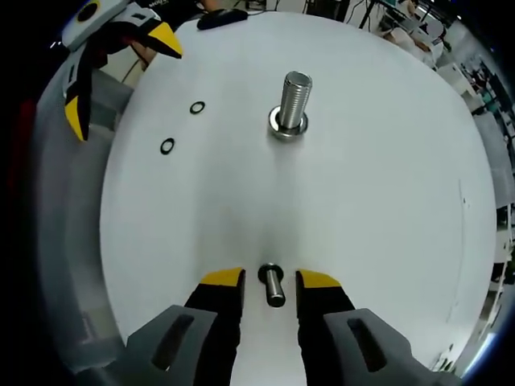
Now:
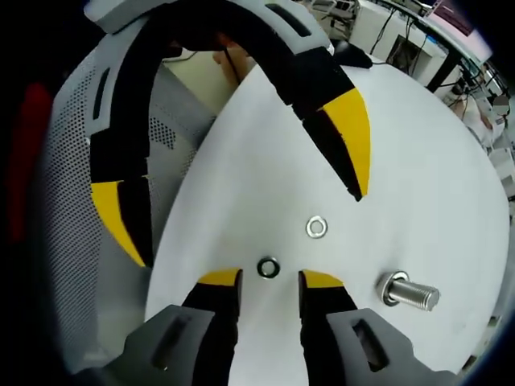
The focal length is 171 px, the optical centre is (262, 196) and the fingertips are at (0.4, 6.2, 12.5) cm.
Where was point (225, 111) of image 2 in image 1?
[141, 84]
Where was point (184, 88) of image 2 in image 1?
[110, 78]
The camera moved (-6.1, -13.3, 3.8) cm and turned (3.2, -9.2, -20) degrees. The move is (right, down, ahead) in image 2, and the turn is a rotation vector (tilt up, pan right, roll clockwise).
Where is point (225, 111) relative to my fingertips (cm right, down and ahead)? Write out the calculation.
Match in image 1: (141, 84)
Lens distortion: too large to triangulate
Depth by eye: about 18.0 cm
Right of the camera: about -4.4 cm
Down from the camera: about -10.1 cm
From the fingertips = (right, down, depth) - fingertips = (-4.4, -10.1, 18.0) - (0.4, 6.2, 12.5) = (-4.8, -16.3, 5.5) cm
Would closing now pinch that exact spot? no
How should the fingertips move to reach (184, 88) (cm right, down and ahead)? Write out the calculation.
Match in image 1: (110, 78)
Lens distortion: too large to triangulate
Depth by eye: about 13.5 cm
Right of the camera: about -8.0 cm
Down from the camera: about -11.1 cm
From the fingertips = (right, down, depth) - fingertips = (-8.0, -11.1, 13.5) - (0.4, 6.2, 12.5) = (-8.4, -17.3, 1.0) cm
Would closing now pinch that exact spot? no
